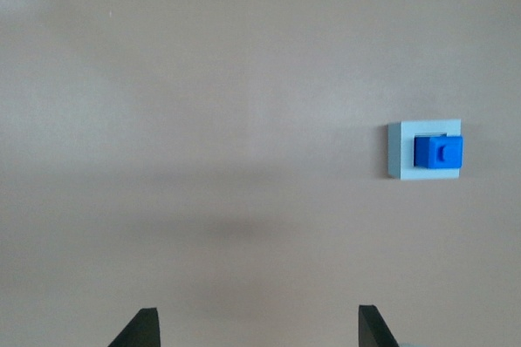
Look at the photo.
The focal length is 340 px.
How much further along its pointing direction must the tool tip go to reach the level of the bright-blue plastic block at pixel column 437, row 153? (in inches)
12.8 in.

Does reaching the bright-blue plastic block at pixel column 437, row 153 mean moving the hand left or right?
Right.

